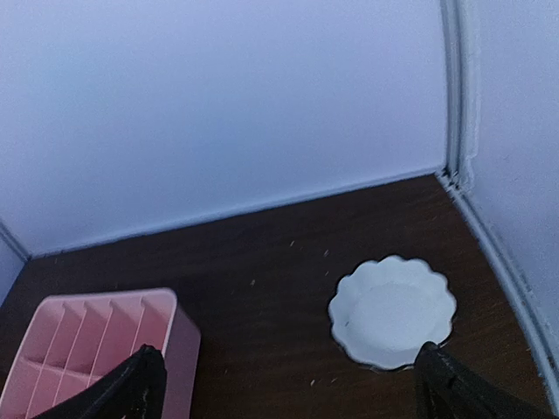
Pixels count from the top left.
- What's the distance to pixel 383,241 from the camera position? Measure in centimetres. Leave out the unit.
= 43.4
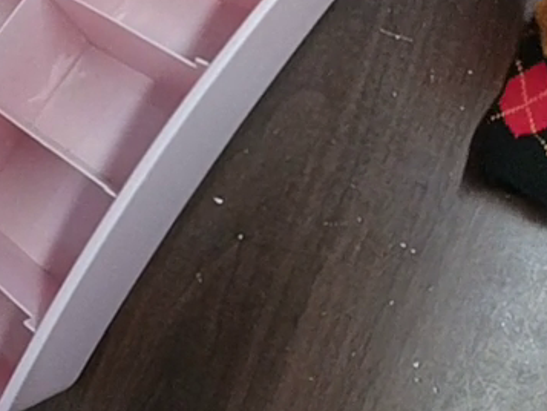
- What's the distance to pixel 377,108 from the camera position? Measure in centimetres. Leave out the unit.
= 26.0
